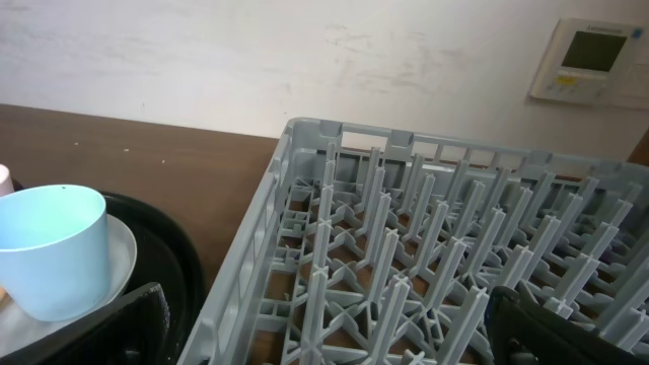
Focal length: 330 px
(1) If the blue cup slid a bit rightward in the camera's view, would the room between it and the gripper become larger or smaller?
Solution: Smaller
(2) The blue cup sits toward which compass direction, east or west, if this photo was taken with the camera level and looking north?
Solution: West
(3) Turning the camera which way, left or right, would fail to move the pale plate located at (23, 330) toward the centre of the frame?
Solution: Right
